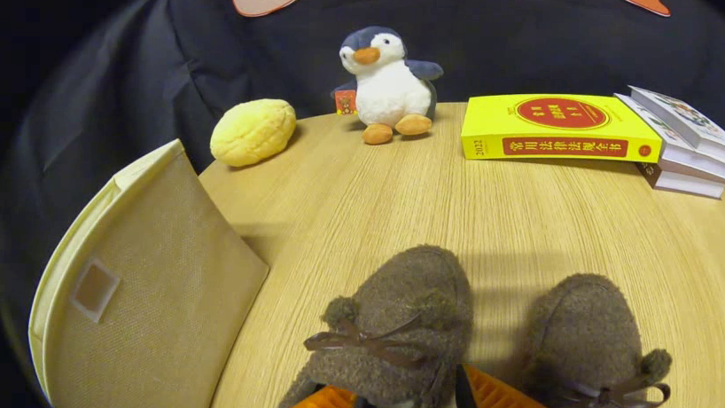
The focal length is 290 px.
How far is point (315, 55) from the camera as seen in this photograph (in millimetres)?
662

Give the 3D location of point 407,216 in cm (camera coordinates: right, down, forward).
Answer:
(4.6, 1.5, 30.1)

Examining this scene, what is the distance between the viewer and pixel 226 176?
0.533 metres

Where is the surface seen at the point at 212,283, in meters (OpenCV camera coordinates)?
(-0.132, 0.069, 0.218)

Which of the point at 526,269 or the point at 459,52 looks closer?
the point at 526,269

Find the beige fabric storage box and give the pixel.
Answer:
[144, 303]

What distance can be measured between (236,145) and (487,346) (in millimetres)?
499

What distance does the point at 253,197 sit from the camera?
42.9 centimetres

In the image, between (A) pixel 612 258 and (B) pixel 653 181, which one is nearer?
(A) pixel 612 258

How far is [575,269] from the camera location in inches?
7.66

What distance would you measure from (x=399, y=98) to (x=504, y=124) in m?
0.162

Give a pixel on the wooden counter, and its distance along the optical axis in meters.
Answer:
[550, 215], 0.248 meters

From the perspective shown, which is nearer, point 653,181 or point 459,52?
point 653,181

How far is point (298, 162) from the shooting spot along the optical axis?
476mm

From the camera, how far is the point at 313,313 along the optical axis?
0.774 feet

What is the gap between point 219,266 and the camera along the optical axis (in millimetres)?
228

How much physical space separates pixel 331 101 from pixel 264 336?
69.5 centimetres

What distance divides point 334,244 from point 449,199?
0.135 meters

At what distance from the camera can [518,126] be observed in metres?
0.318
